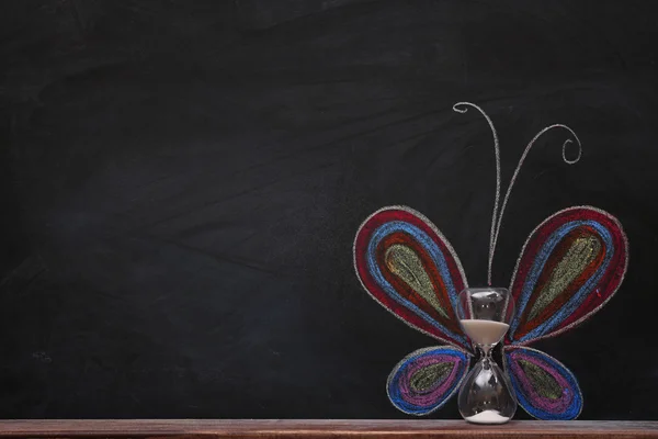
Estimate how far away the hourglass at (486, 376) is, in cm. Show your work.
Edges: (485, 288), (487, 424)
Real span ≈ 36.2 cm
Apparent span = √((487 − 485)² + (424 − 288)²) = 136 px
Focal length ≈ 880 px
Depth = focal length × real span / apparent span = 880 × 36.2 / 136 = 234.2 cm
